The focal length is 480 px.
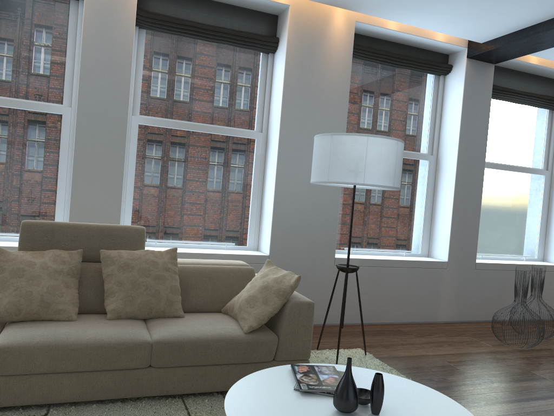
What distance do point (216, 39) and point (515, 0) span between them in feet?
8.48

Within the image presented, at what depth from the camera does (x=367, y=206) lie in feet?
17.2

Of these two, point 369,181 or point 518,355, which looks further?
point 518,355

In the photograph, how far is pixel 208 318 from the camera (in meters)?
3.16

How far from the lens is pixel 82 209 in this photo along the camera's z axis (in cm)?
389

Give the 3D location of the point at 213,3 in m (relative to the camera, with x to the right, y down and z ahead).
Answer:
(-0.59, -1.90, 4.47)

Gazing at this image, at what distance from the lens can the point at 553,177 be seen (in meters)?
6.17

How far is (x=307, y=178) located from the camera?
15.1ft

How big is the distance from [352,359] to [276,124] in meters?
2.22

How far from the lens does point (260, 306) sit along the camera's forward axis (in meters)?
3.02

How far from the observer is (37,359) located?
2479 mm

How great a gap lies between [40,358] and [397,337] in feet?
10.4

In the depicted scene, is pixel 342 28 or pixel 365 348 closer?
pixel 365 348

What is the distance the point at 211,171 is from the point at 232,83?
0.89 meters

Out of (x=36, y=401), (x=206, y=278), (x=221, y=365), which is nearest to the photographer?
(x=36, y=401)

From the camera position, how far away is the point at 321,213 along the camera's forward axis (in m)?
4.67

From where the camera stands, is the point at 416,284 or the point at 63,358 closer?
the point at 63,358

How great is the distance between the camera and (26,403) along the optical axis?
248 cm

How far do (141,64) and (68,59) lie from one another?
0.60m

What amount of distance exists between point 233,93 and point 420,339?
2942 mm

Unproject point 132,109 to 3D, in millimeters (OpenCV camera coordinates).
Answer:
(-1303, -892, 4334)

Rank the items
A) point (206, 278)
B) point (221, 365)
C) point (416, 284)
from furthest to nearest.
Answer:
1. point (416, 284)
2. point (206, 278)
3. point (221, 365)

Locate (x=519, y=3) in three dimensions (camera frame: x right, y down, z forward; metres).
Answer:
(2.02, -1.70, 3.99)
